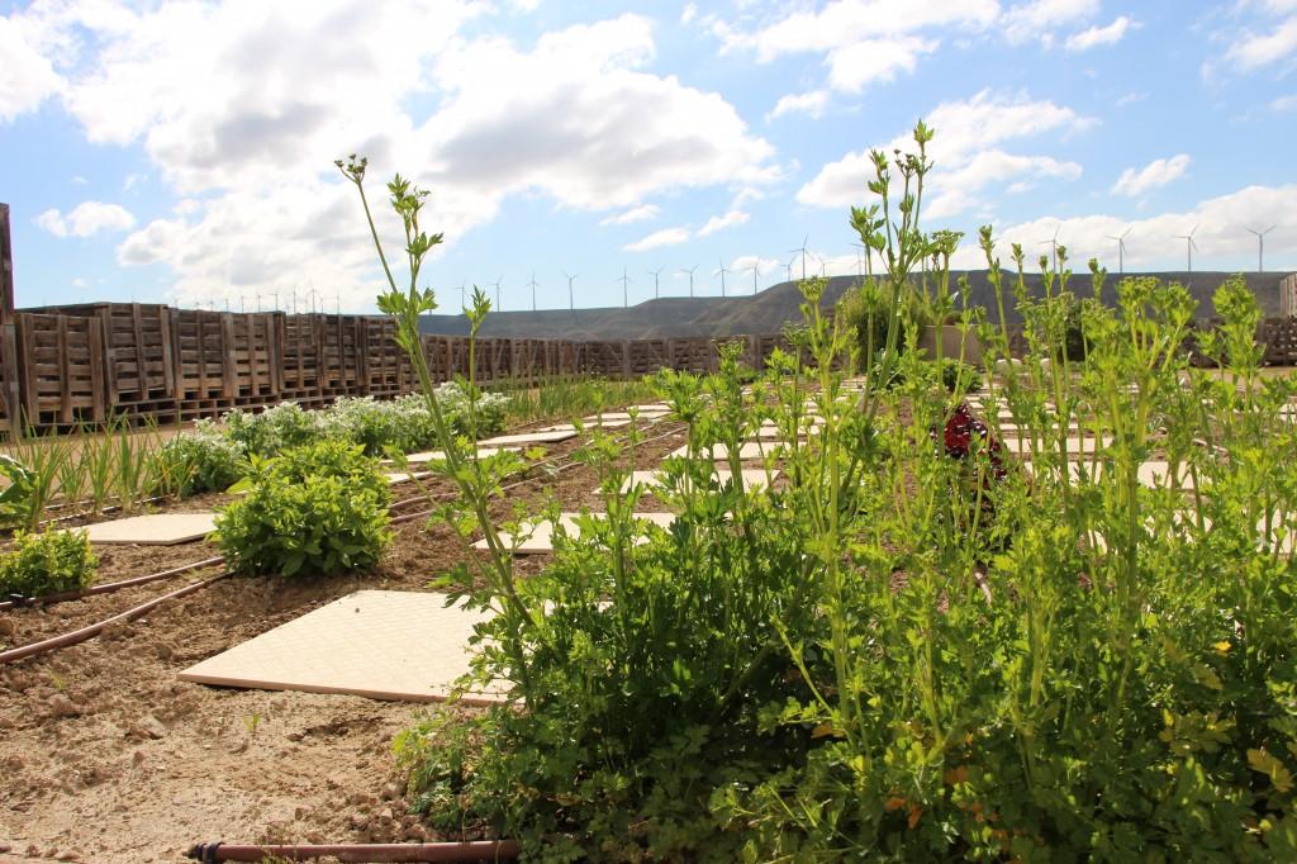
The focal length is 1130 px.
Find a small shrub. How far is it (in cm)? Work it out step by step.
Location: (308, 513)
Endpoints: (217, 540), (386, 489)
Apparent size = √((386 - 217)² + (540 - 489)²) = 177 px
Real size ≈ 36.7 cm
Depth = focal length · real size / apparent size = 1130 · 36.7 / 177 = 234.3 cm
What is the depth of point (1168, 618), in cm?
122.1
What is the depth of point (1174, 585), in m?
1.198
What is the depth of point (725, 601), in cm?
135.3
